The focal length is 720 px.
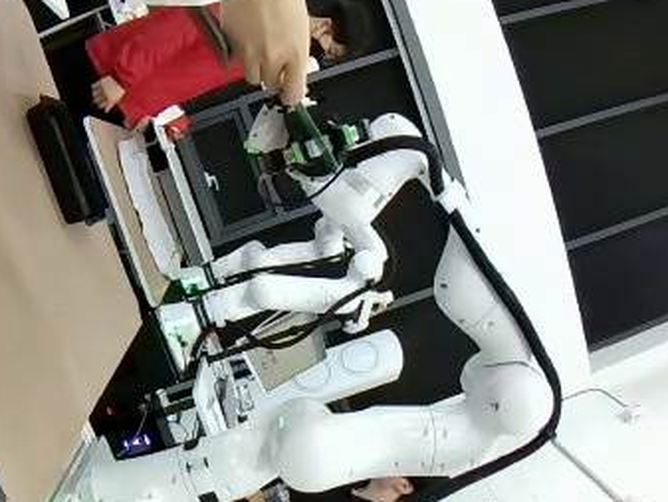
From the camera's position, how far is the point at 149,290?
2.113m

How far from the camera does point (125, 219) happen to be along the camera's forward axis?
2059mm

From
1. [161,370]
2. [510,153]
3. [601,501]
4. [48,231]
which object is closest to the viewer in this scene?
[48,231]

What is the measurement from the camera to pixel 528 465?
4563mm

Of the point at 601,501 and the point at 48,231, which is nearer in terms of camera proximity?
the point at 48,231

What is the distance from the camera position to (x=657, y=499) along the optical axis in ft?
12.033

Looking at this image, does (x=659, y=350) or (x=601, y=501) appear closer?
(x=601, y=501)

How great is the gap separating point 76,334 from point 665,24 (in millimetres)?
5638

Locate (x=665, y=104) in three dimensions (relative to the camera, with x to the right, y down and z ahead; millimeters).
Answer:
(2644, -1209, 5273)

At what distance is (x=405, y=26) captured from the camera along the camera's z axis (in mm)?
4835

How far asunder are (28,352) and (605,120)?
208.62 inches

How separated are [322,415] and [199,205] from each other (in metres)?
3.912

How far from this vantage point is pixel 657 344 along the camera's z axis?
5.472 m

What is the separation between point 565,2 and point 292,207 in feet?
8.432

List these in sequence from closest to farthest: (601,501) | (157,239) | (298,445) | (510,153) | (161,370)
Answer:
(298,445) < (161,370) < (157,239) < (601,501) < (510,153)

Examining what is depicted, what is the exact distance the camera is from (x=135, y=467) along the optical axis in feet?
3.360

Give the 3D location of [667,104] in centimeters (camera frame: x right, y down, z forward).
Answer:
(266.4, -121.1, 527.6)

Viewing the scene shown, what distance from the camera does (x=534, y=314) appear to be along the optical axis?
17.021 ft

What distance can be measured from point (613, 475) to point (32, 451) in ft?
13.814

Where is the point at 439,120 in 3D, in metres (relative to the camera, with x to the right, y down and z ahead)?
(0.735, -0.913, 4.926)

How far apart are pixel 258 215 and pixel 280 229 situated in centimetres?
19.3

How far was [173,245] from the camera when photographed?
9.543ft

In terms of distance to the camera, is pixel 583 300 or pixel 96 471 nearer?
pixel 96 471
